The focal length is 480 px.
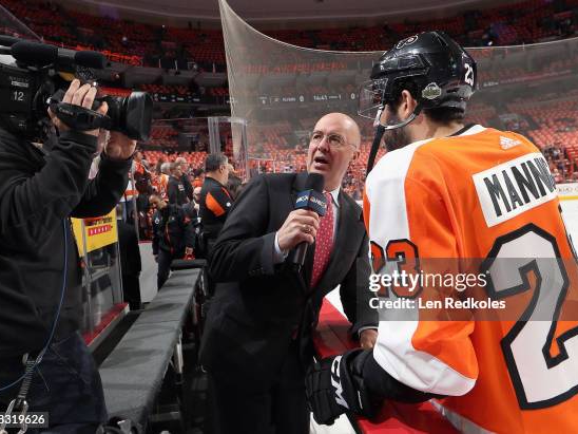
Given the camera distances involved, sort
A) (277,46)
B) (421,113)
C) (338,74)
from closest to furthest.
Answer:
(421,113) < (277,46) < (338,74)

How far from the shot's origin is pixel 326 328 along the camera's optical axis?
1.51 metres

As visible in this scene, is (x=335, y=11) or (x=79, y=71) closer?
(x=79, y=71)

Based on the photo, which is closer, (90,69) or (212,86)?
(90,69)

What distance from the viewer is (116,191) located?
4.15ft

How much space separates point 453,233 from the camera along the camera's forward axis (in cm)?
73

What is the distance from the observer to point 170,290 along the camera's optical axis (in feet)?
10.1

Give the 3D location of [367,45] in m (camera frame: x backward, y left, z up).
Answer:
(-23.07, -3.82, 8.31)

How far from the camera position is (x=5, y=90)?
976mm

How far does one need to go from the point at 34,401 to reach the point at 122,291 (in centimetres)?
281

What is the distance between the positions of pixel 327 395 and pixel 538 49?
38.5ft

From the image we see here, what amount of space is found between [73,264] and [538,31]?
25.3 metres

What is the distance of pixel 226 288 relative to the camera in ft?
4.74

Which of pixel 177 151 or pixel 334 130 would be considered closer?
pixel 334 130

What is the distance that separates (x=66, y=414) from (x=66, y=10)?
2336 centimetres

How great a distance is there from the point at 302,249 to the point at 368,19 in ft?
81.9

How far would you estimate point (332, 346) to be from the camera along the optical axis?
129 cm

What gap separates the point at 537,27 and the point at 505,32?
140cm

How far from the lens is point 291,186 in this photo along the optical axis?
146 centimetres

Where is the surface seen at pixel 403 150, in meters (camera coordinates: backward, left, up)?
(-0.78, -0.19, 0.11)

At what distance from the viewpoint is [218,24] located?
23716 mm

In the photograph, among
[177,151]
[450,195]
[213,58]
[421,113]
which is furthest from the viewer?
[213,58]

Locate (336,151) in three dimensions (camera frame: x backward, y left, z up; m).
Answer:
(-1.59, -0.16, 0.22)
